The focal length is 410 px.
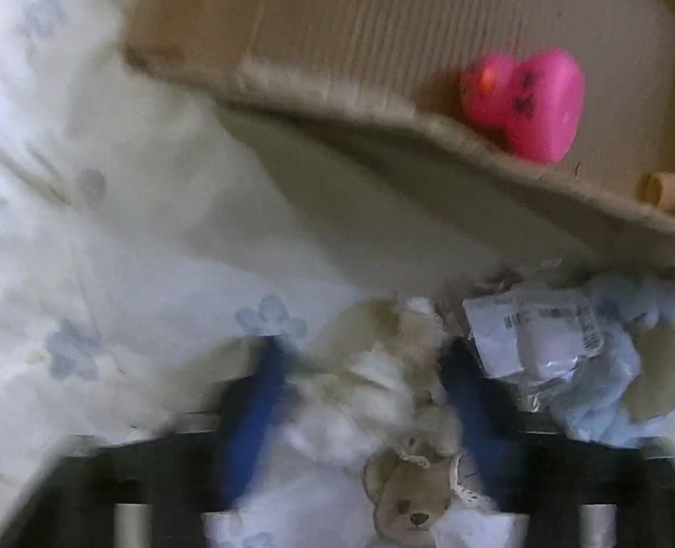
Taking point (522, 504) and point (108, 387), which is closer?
point (522, 504)

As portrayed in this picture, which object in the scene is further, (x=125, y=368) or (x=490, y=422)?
(x=125, y=368)

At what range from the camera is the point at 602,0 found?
13.1 centimetres

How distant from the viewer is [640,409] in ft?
0.436

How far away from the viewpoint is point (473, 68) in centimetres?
12.1

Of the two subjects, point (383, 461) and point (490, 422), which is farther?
point (383, 461)

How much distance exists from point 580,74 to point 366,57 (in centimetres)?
7.9

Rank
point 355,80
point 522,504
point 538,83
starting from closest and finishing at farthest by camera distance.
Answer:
1. point 522,504
2. point 538,83
3. point 355,80

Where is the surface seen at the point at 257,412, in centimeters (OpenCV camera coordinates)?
(-2.0, 3.5, 9.7)

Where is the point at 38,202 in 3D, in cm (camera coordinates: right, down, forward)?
(-10.3, -2.1, 11.0)

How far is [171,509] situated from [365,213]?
0.339 ft

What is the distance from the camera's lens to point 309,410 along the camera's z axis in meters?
0.125

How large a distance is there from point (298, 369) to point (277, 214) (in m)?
0.052

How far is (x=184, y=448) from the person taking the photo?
77mm

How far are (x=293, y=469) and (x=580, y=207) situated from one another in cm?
15.6

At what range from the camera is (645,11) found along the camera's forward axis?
134 millimetres

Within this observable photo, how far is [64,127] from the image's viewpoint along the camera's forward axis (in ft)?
0.358

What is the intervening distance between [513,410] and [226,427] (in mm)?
65

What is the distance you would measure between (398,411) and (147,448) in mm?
75

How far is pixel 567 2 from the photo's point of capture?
131 mm

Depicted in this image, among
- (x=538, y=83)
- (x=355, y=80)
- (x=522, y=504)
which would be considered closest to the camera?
(x=522, y=504)

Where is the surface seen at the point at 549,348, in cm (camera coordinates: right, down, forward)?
(7.4, 2.8, 12.9)

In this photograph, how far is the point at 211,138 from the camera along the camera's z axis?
0.398 feet
